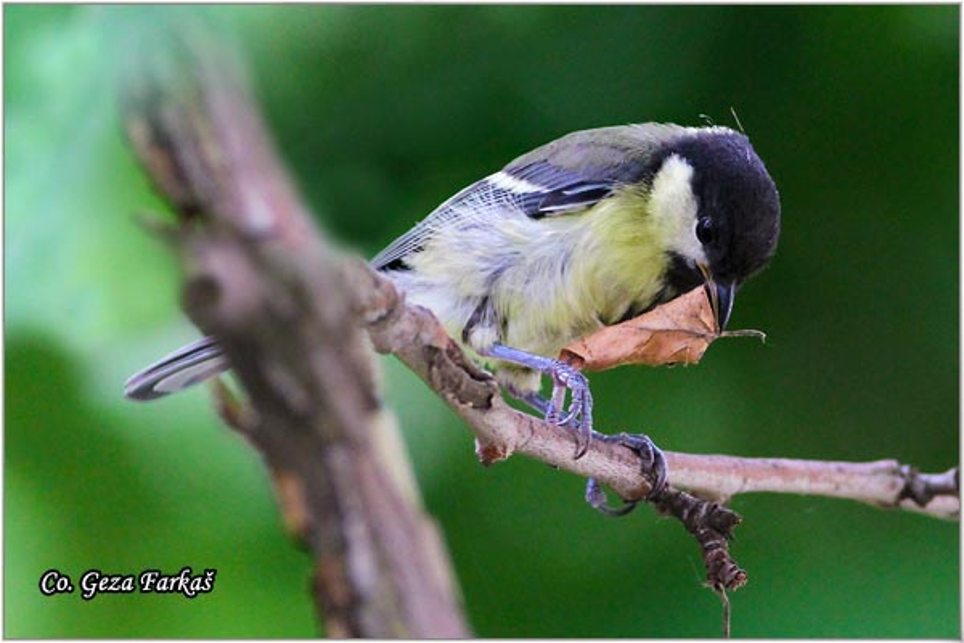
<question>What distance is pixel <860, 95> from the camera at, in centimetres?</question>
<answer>It's 34.2 cm away.</answer>
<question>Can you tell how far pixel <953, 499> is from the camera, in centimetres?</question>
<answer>Roughly 30.8 cm from the viewpoint.</answer>
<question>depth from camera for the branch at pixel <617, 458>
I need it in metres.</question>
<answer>0.300 m from the camera.</answer>
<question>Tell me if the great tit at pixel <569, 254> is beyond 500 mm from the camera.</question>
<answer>No.</answer>
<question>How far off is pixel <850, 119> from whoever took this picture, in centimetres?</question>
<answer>34.2 cm.</answer>
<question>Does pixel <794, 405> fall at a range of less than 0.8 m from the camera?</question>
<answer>Yes.</answer>
